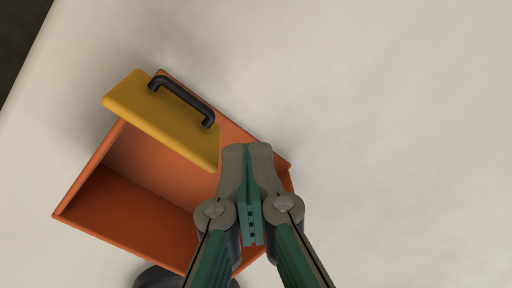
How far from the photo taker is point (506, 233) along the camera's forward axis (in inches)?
12.09

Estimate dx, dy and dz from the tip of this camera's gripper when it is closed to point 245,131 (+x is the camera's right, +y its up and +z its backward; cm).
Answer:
(-0.5, 2.6, -8.9)

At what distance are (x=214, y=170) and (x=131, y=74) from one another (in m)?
0.07

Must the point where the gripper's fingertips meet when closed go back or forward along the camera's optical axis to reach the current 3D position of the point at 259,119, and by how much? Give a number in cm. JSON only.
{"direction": "forward", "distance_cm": 8.8}

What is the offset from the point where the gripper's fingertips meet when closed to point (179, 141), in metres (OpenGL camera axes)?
(-0.034, 0.018, -0.005)

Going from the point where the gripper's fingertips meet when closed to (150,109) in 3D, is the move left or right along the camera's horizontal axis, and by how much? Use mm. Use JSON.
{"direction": "left", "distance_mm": 50}

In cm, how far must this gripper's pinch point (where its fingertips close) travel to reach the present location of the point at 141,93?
7.1

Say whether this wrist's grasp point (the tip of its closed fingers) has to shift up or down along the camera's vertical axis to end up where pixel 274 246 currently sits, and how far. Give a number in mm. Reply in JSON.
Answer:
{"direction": "down", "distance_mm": 20}

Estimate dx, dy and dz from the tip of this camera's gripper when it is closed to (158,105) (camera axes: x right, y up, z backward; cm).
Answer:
(-4.8, 3.7, -1.5)

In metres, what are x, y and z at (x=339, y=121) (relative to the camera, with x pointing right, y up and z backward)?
(0.067, 0.018, -0.228)

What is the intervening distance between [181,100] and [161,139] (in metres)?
0.04

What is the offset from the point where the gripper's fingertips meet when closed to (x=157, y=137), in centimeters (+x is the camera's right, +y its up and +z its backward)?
(-4.4, 2.0, 0.0)

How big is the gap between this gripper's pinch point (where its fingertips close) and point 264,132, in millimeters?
98

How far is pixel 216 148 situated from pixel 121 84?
2.30 inches

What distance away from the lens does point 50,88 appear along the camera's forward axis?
0.20 metres

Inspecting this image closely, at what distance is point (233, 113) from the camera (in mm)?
219

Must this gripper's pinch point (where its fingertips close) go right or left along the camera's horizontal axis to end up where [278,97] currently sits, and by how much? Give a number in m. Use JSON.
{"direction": "right", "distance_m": 0.020}

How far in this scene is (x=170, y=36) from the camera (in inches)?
7.44

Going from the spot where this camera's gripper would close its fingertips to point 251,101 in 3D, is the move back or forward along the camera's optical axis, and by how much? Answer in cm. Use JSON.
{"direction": "forward", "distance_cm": 8.0}

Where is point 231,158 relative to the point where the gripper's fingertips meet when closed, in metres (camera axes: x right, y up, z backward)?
(-0.008, 0.010, 0.007)
